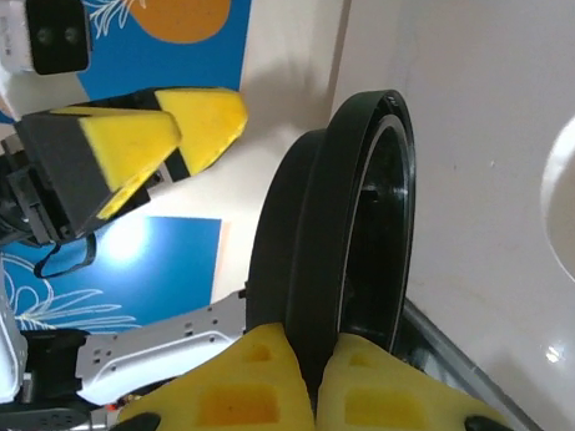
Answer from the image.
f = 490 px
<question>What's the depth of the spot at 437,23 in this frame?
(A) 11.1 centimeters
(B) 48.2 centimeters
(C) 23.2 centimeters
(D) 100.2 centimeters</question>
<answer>B</answer>
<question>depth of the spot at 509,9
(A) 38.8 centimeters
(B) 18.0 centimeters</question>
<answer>A</answer>
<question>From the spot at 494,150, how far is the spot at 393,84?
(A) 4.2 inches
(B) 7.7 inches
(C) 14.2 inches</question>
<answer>B</answer>
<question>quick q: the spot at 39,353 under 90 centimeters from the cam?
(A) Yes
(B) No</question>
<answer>A</answer>
